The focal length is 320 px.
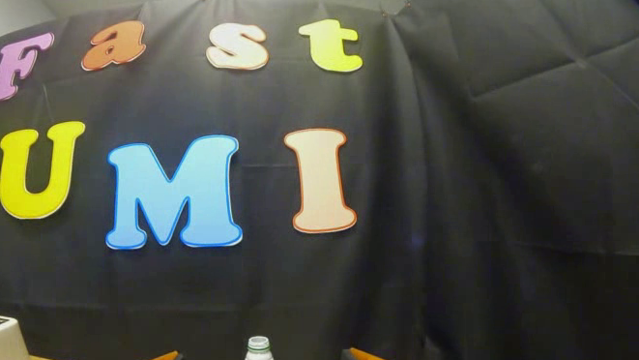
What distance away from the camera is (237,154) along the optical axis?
753 millimetres

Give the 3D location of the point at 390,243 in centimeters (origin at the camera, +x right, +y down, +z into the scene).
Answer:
(18.8, 18.3, 80.2)

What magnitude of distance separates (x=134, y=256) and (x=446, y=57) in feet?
3.358

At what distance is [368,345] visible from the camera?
0.721m

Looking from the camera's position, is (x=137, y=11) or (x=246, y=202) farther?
(x=137, y=11)

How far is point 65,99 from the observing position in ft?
2.218

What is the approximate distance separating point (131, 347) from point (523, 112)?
111.2 cm

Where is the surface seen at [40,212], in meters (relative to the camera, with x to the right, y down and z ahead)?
(-0.715, 0.061, 0.583)

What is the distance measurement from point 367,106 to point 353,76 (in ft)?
0.399

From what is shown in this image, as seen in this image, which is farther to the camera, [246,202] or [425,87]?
[425,87]

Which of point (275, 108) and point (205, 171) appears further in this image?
point (275, 108)

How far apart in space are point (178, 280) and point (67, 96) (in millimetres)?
697

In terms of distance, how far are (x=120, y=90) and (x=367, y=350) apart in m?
1.059

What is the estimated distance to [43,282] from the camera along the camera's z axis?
0.540m

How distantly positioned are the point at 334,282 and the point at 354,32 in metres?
0.903

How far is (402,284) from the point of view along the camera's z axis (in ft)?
2.573

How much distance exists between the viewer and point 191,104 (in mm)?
764

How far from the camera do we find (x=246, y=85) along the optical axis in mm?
816

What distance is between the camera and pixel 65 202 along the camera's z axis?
0.613m

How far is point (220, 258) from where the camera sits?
2.234 feet

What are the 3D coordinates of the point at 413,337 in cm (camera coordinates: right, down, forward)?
(28.3, 48.3, 75.8)
